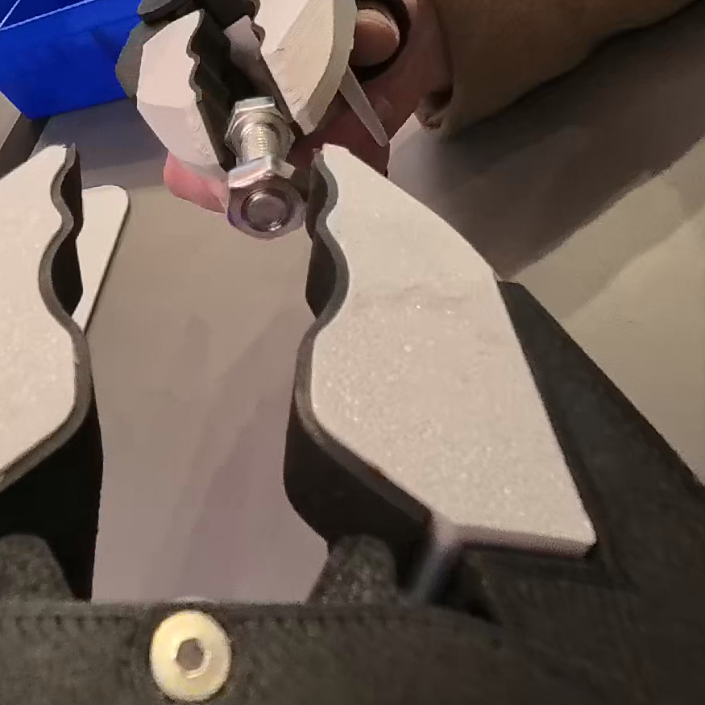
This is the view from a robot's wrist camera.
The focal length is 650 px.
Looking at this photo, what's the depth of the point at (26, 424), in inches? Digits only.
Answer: 2.7
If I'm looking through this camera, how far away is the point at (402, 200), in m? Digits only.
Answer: 0.110
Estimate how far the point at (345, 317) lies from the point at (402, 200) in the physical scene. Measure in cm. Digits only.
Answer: 3.1
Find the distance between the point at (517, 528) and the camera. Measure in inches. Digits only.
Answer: 2.8
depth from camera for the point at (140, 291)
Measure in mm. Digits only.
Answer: 390
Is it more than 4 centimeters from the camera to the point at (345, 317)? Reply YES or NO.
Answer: YES
